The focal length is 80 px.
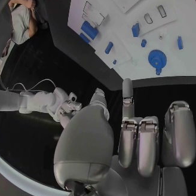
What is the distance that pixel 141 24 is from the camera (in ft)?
0.497

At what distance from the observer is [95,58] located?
0.422 meters

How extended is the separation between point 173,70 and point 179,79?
0.146ft

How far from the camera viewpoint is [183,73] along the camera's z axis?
15.4 centimetres

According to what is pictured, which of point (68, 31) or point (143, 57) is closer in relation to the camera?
point (143, 57)

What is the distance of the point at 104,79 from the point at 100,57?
0.693 ft

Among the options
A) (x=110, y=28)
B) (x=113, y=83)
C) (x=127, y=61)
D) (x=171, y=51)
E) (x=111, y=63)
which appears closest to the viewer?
(x=171, y=51)

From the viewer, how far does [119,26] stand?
20.1cm

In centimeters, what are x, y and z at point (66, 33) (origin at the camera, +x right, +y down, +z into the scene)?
(-18.1, -27.3, 37.9)

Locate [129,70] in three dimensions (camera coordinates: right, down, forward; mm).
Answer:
(137, -102, 339)

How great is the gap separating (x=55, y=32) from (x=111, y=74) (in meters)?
0.402

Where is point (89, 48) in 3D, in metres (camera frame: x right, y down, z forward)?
(-0.050, -0.198, 0.386)

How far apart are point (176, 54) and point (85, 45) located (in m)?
0.382

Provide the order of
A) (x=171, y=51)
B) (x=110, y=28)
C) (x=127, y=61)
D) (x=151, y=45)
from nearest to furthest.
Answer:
(x=171, y=51) → (x=151, y=45) → (x=110, y=28) → (x=127, y=61)

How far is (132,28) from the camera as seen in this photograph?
153 millimetres

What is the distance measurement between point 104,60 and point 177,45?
0.290m

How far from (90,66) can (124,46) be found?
0.317m

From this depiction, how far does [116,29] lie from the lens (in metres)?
0.217

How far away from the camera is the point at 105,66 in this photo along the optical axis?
1.428 ft

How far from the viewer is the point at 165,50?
158 millimetres

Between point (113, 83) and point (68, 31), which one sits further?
point (113, 83)

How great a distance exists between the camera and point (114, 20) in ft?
0.638

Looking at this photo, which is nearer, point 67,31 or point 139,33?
point 139,33
